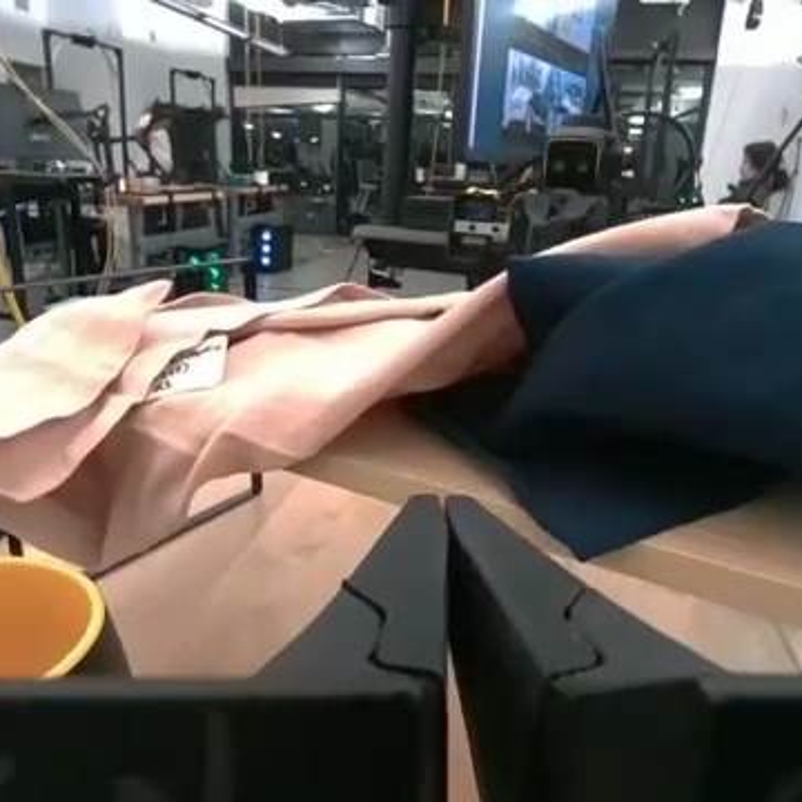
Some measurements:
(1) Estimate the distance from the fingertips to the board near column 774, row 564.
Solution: 0.148 m
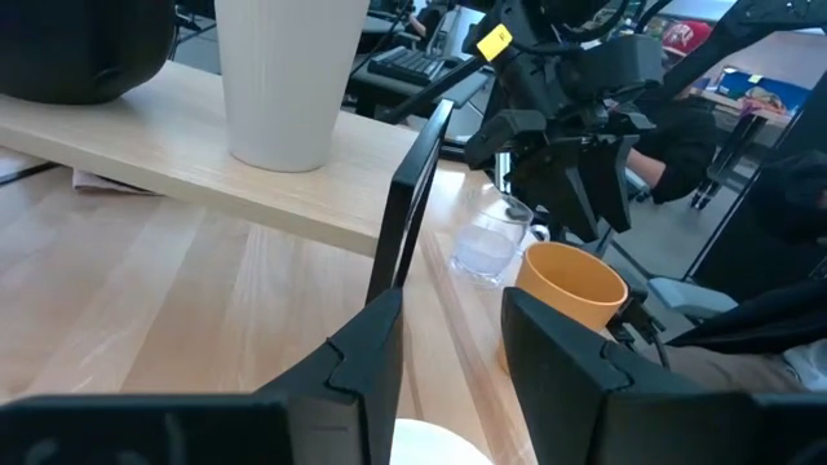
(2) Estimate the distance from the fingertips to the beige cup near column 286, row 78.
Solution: 0.154 m
